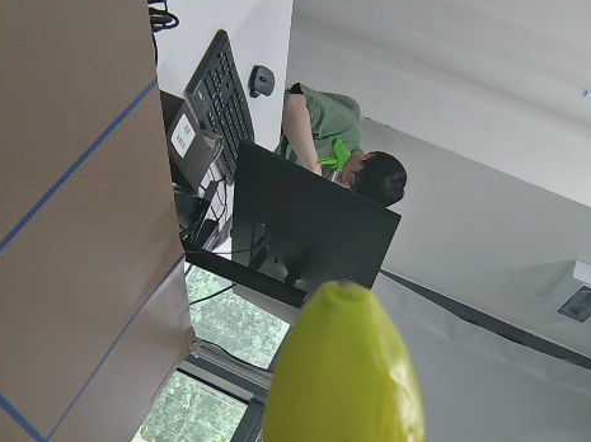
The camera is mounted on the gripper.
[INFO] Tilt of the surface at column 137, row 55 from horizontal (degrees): 0°
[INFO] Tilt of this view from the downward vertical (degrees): 79°
